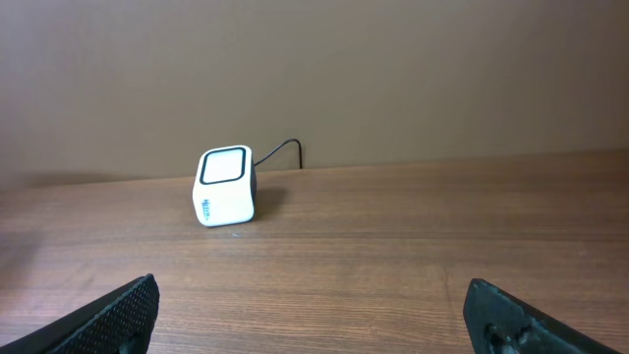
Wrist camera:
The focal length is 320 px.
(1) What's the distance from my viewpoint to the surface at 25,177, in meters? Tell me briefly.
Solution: The distance from the camera to the surface at 25,177 is 0.781m.
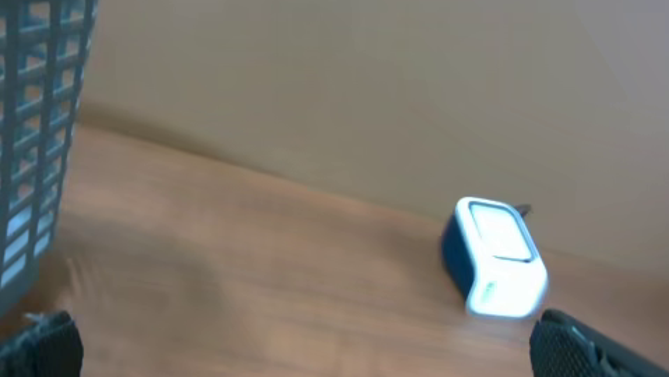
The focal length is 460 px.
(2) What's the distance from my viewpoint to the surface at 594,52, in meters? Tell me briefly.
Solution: The distance from the camera to the surface at 594,52 is 0.575m.
